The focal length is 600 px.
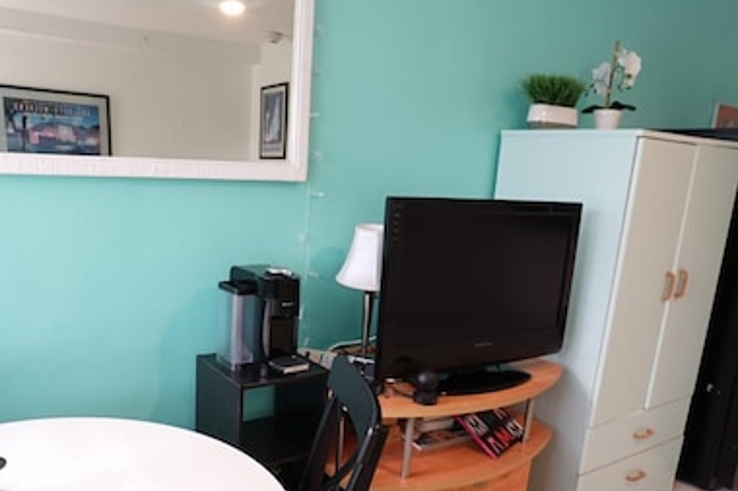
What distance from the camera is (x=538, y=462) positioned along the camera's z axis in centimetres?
245

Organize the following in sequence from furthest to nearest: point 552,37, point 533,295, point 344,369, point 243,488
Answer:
1. point 552,37
2. point 533,295
3. point 344,369
4. point 243,488

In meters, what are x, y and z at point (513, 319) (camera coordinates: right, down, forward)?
(0.51, 0.27, 2.18)

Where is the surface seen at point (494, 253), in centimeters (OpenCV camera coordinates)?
(42, 3, 208)

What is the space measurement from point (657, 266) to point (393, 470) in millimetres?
1272

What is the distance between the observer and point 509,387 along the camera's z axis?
6.78 feet

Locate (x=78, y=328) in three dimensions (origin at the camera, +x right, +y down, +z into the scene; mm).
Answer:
(-874, 251, 1720)

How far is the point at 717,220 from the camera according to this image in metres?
2.55

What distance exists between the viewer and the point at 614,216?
7.23ft

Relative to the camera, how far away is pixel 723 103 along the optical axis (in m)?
3.54

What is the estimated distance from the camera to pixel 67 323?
1.70 meters

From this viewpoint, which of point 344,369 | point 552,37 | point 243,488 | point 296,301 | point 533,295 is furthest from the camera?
point 552,37

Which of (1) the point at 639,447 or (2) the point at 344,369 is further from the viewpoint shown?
(1) the point at 639,447

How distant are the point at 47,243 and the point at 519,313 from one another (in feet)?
5.16

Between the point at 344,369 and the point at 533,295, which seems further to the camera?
the point at 533,295

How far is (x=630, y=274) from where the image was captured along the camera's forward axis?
7.37 ft

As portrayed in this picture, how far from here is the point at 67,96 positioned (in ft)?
5.30

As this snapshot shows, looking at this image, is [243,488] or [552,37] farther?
[552,37]

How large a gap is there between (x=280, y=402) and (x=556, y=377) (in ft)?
3.31

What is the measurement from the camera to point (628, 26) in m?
2.98

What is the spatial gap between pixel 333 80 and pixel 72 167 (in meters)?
0.91

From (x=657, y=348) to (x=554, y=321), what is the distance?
0.50 metres

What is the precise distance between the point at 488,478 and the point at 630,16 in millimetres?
2208
